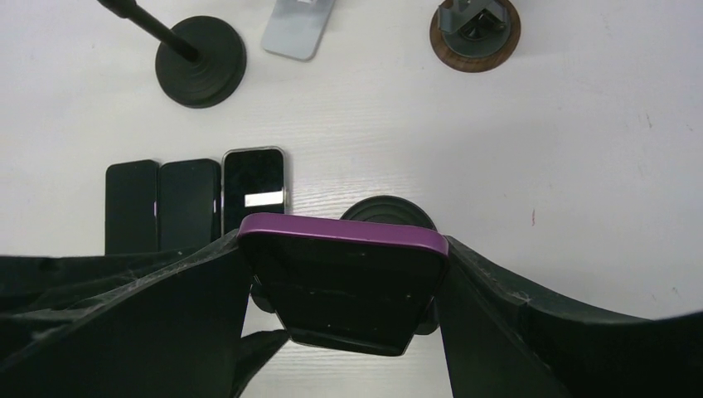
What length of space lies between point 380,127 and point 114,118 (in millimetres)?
331

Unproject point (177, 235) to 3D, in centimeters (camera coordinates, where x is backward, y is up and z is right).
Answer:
(-40.0, -4.3, -19.2)

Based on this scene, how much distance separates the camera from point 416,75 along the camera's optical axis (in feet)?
1.278

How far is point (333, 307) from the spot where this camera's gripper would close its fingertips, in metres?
0.029

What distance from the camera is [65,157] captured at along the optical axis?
1.466ft

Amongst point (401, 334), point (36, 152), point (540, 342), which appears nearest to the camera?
point (540, 342)

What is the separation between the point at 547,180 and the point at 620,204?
0.070 m

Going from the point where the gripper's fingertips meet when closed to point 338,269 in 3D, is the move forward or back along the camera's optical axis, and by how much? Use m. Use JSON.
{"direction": "back", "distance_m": 0.025}

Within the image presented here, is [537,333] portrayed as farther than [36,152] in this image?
No

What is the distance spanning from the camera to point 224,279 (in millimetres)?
109

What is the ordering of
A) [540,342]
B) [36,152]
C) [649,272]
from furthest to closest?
[36,152], [649,272], [540,342]

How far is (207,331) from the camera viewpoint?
9.6 cm

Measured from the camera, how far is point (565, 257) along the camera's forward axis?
13.60 inches

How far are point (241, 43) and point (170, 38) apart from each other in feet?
0.258

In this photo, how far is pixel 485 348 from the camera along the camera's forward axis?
0.298 ft

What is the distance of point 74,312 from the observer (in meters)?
0.064

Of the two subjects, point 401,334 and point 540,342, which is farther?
point 401,334

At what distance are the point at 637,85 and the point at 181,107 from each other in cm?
49.6

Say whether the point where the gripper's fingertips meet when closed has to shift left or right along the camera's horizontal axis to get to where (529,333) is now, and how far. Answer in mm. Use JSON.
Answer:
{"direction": "right", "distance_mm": 38}

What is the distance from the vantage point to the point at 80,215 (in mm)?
434

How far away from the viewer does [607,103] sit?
0.356 metres

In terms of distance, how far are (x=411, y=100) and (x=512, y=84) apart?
0.106 meters

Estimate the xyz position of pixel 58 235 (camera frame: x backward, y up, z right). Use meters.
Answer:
(-0.435, -0.047, -0.358)

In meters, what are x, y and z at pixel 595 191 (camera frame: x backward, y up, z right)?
(-0.348, 0.005, 0.243)

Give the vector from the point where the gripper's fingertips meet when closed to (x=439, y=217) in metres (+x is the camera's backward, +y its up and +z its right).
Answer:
(-0.219, -0.003, 0.096)

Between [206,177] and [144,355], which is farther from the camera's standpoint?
[206,177]

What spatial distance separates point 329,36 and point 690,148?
0.383 metres
